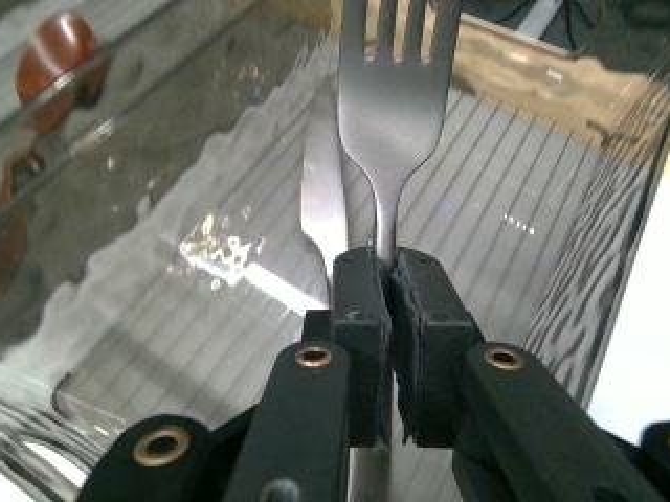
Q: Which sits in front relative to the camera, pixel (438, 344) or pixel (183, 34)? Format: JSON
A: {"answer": "pixel (438, 344)"}
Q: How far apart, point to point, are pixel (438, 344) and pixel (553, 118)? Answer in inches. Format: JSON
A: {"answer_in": 8.4}
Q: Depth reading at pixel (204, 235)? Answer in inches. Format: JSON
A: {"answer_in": 8.2}
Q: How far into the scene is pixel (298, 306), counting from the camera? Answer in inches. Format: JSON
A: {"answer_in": 7.6}
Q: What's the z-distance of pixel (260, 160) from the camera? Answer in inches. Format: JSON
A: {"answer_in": 9.0}
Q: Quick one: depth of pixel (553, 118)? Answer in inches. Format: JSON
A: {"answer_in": 9.5}
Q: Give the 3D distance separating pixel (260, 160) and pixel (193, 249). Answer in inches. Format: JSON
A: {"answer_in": 2.3}
